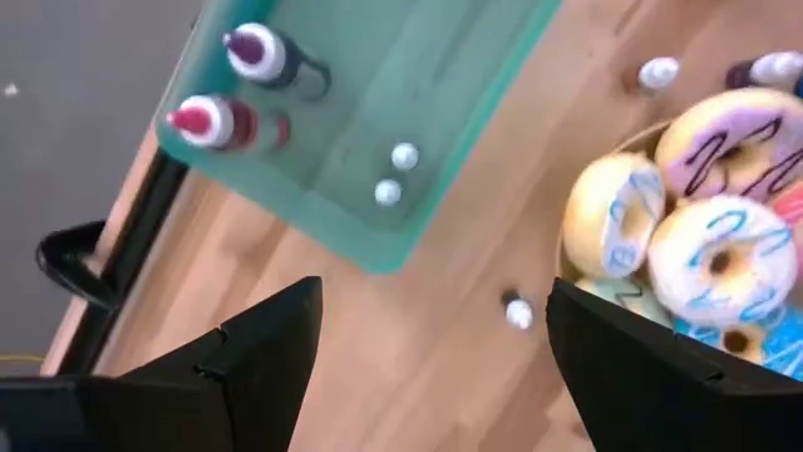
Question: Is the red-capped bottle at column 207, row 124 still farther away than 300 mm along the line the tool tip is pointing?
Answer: No.

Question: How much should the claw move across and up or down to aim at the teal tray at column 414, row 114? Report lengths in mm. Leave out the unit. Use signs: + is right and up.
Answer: [-3, 32]

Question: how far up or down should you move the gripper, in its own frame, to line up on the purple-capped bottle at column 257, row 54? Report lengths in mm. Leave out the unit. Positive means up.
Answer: 69

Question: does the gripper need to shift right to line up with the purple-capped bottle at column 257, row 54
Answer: No.

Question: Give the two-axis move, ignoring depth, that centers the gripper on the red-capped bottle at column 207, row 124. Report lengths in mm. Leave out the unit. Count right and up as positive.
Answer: [-120, 33]

